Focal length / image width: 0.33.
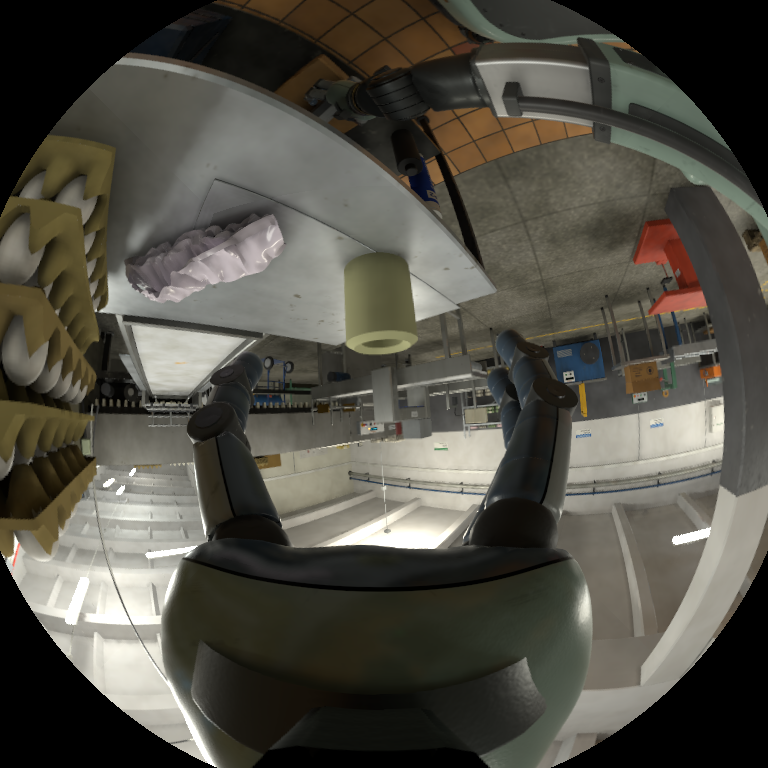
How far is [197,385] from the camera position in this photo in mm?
1300

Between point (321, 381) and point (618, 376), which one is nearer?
point (321, 381)

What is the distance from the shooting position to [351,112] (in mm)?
207

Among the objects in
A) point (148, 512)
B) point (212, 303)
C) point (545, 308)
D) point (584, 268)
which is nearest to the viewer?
point (212, 303)

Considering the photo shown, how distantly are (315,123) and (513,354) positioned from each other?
0.211m

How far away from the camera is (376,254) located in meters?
0.293

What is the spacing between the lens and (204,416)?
7.5 centimetres

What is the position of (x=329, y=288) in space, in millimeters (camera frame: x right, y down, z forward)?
(-87, -153, 378)

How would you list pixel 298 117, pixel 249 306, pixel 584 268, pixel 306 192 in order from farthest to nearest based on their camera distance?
pixel 584 268 > pixel 249 306 > pixel 306 192 > pixel 298 117

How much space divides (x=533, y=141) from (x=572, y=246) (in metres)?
0.897

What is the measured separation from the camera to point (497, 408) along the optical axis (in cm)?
443.4

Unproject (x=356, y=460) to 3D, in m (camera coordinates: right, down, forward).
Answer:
(-0.802, 2.231, 7.104)

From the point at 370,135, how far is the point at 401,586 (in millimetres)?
715

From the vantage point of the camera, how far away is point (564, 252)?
120.2 cm

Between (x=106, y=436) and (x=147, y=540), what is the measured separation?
5.144m

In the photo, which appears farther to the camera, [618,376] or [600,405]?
[600,405]

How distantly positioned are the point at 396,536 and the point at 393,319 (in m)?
4.793

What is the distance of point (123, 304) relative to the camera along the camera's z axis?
259mm

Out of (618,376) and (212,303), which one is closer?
(212,303)

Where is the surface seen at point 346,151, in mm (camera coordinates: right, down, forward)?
(-30, -188, 141)

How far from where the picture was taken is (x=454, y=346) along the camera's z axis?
3.679 meters

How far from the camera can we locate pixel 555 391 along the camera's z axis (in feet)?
0.226

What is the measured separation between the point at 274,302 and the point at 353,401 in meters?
2.507
